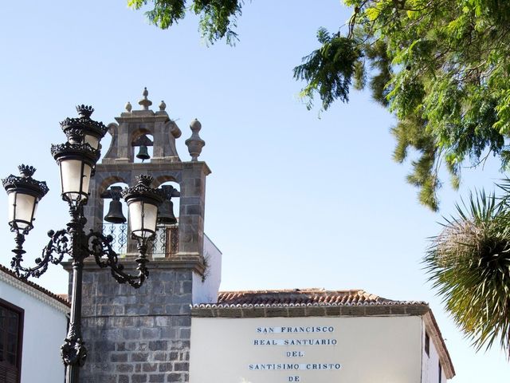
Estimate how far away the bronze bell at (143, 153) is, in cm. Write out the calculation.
Edge pixels: (142, 144), (142, 161)
Actual size ≈ 30.4 cm
Size in pixels = 161 - 144 = 17 px
Focal length ≈ 1100 px
Distance from the camera = focal length · actual size / size in pixels = 1100 · 30.4 / 17 = 1967.1 cm
